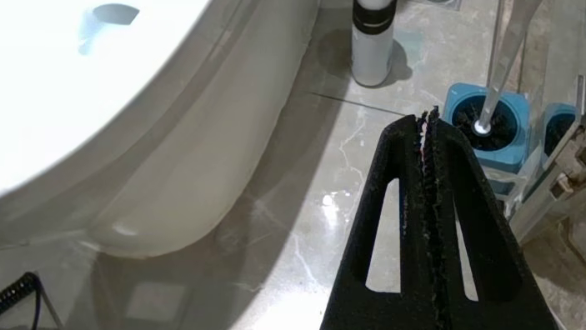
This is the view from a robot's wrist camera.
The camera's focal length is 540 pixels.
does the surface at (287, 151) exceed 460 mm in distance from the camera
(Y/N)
Y
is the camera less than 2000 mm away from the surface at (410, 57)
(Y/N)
Y
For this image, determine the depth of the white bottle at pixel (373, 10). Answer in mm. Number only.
690
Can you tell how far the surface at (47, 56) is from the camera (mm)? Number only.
625
